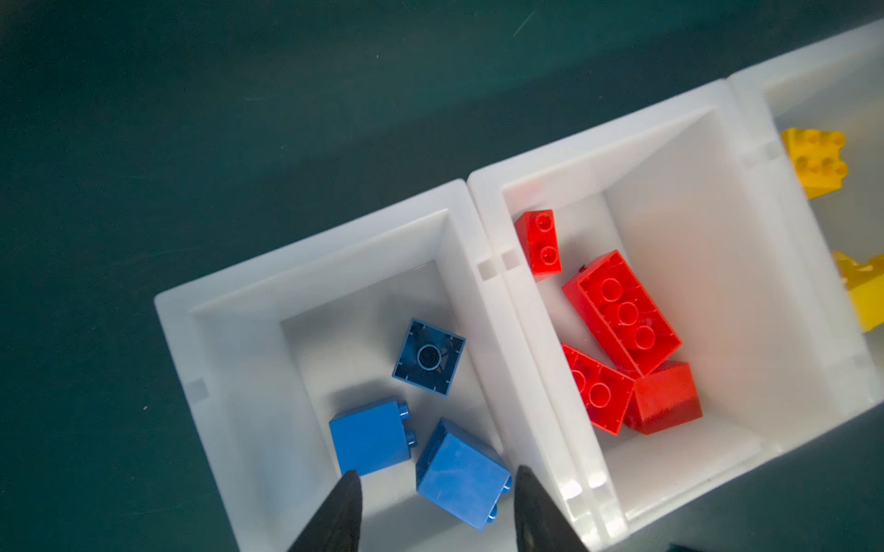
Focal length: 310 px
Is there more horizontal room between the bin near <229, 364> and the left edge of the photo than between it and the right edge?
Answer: no
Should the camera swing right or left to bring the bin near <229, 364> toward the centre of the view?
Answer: left
